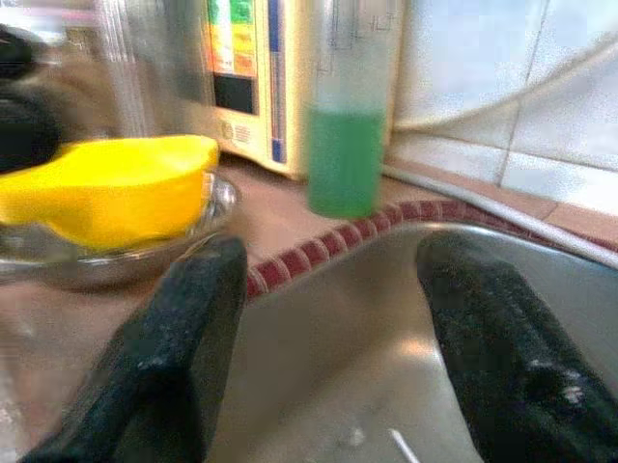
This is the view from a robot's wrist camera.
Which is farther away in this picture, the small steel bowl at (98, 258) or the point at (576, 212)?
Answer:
the point at (576, 212)
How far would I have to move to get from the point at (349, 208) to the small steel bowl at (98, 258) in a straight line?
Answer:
17.7 cm
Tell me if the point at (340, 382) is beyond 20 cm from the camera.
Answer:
yep
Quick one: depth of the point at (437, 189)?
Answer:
35.9 cm
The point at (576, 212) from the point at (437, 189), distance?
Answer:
11.4 cm
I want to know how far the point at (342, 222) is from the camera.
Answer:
30.5 cm
